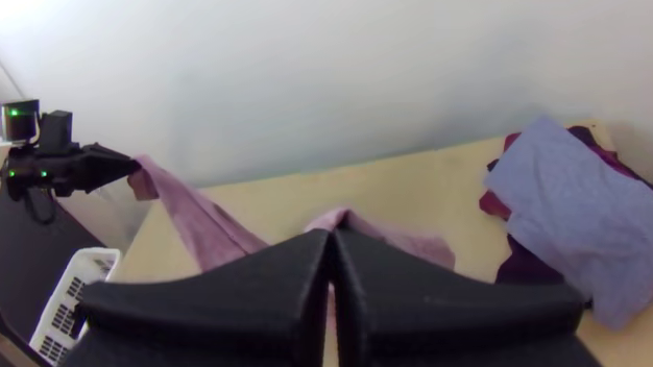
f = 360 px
### The spot at column 515, row 59 or the spot at column 75, row 144: which one is nearer the camera? Reply in plain English.
Between the spot at column 515, row 59 and the spot at column 75, row 144, the one that comes first in depth is the spot at column 75, row 144.

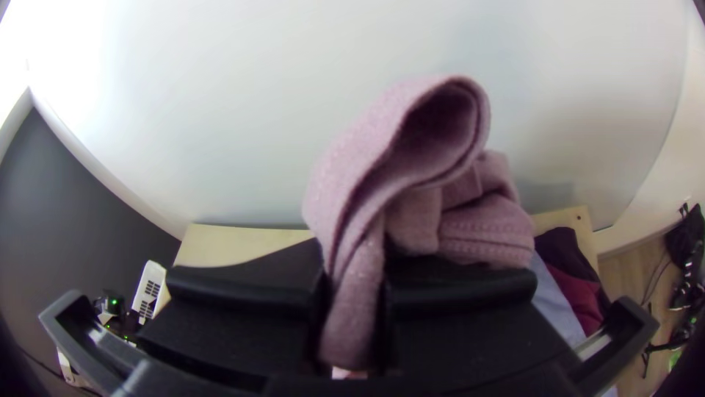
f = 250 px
### The spot at column 302, row 94 or the spot at column 293, row 141: which one is nearer the camera? Reply in plain English.
Between the spot at column 302, row 94 and the spot at column 293, row 141, the one that comes first in depth is the spot at column 302, row 94.

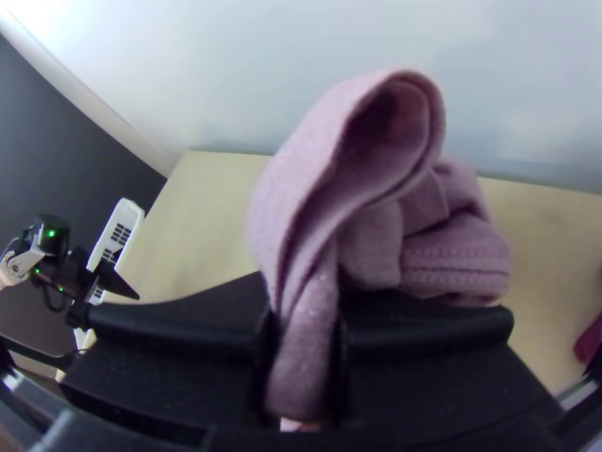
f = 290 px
### The spot at column 524, row 39 or the spot at column 110, row 243: which one is nearer the camera? Reply in plain English.
Between the spot at column 524, row 39 and the spot at column 110, row 243, the one that comes first in depth is the spot at column 524, row 39.

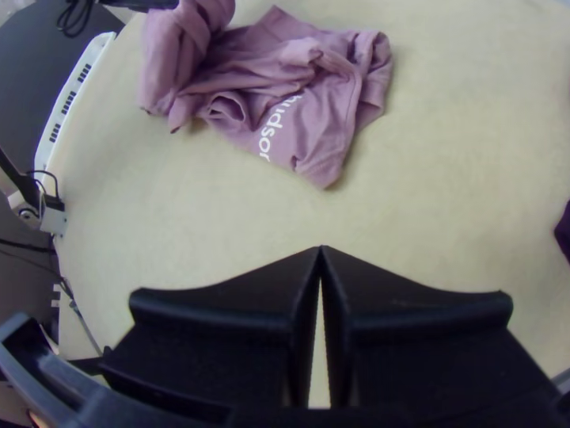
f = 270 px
### The spot at column 487, row 277 or the spot at column 127, row 235: which one is nearer the camera? Reply in plain English.
Between the spot at column 487, row 277 and the spot at column 127, row 235, the one that comes first in depth is the spot at column 487, row 277.

